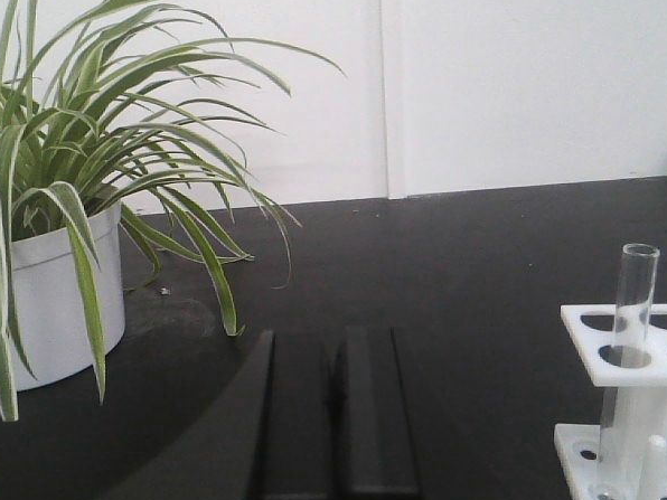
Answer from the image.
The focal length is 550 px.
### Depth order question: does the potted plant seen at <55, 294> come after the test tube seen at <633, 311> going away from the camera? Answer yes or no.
yes

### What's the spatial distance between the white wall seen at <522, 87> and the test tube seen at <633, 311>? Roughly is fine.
59cm

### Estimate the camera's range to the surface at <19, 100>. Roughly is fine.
40cm

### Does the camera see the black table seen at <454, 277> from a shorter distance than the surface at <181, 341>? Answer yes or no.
no

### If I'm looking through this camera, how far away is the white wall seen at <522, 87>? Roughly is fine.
78cm

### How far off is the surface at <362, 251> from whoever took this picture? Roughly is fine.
65cm

